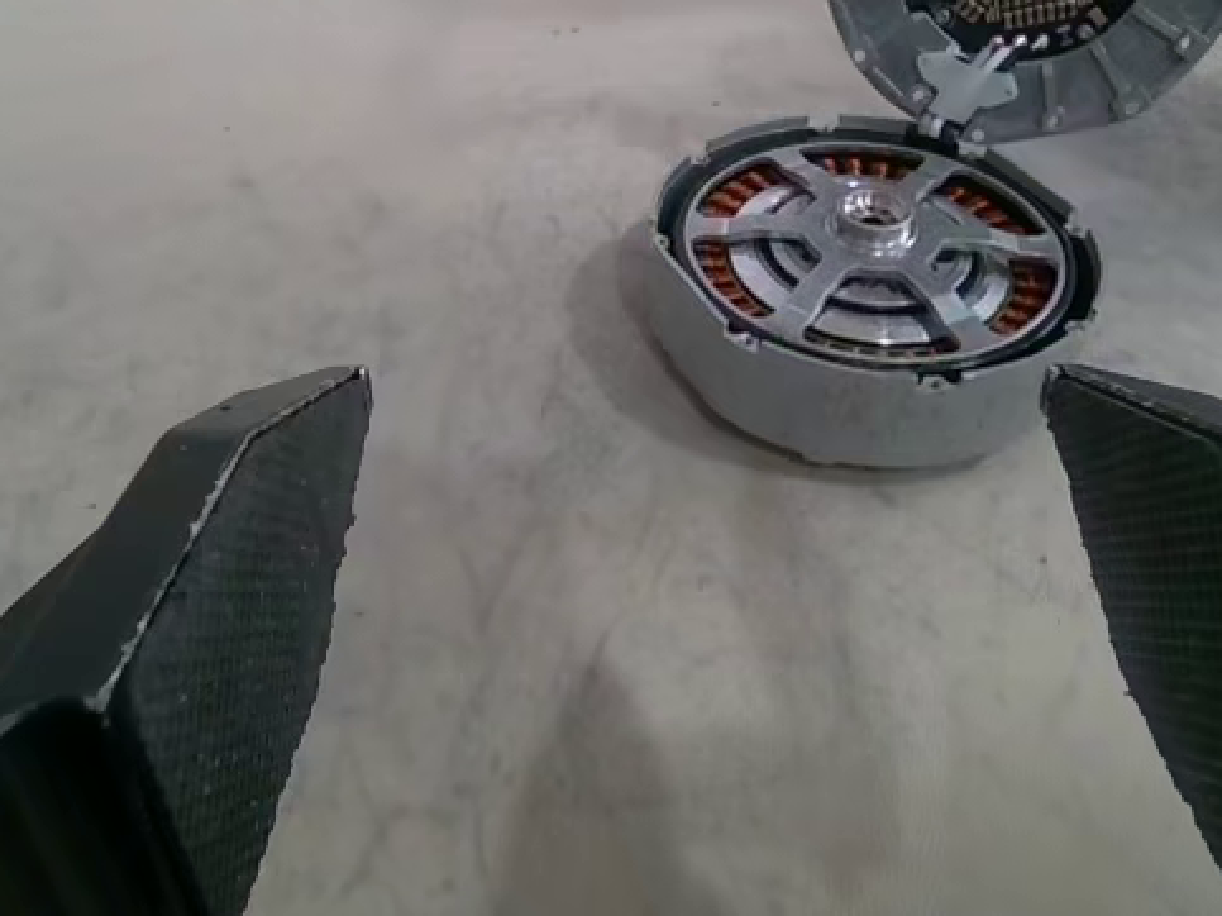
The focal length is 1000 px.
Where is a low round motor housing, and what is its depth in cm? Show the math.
Position in the image: (866, 294)
Opposite edges: (652, 273), (1090, 312)
Span in pixels = √((1090 - 652)² + (312 - 273)²) = 440 px
Physical span ≈ 8.2 cm
Depth = focal length × physical span / span in pixels = 1000 × 8.2 / 440 = 18.6 cm
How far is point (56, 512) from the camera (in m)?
0.18
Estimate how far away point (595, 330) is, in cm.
21.5
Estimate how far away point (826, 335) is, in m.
0.18
